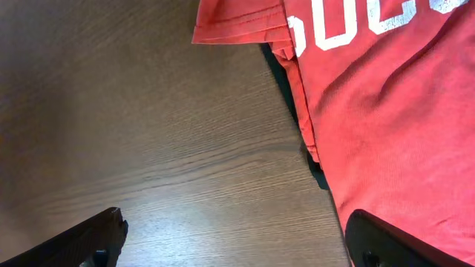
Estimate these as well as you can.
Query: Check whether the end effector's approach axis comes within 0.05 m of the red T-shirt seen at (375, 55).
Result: no
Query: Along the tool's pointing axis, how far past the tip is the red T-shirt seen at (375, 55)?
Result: 10.2 cm
